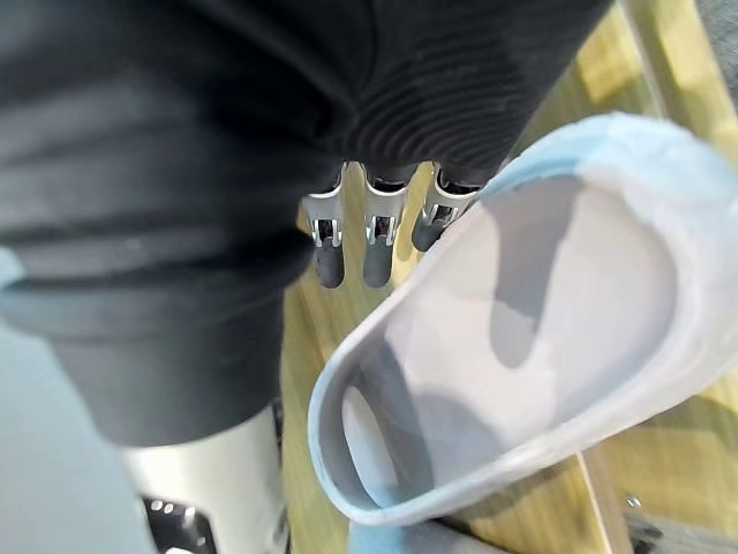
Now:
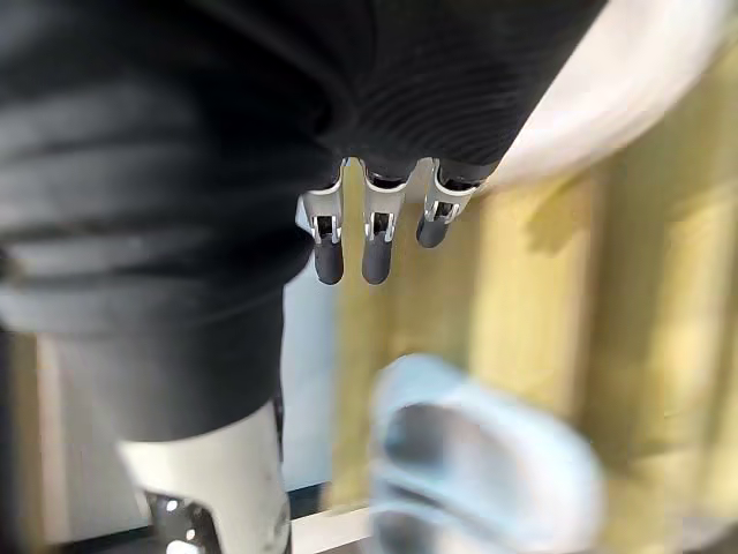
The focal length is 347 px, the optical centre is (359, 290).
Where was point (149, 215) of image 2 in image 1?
on the gripper
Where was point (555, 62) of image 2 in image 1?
on the gripper
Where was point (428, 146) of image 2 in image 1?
on the gripper
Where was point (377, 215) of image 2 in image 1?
on the gripper
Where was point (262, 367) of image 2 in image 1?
on the gripper
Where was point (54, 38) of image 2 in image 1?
on the gripper
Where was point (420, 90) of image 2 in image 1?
on the gripper
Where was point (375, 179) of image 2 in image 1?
on the gripper
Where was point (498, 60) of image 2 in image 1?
on the gripper
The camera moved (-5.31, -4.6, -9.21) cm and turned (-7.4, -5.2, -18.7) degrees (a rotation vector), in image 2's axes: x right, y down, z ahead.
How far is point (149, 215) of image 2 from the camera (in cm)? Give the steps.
Same point in image 1: it moves with the camera, so can't triangulate
Estimated depth ≈ 4.4 cm
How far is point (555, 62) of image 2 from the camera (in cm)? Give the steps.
Same point in image 1: it moves with the camera, so can't triangulate
Estimated depth ≈ 6.0 cm
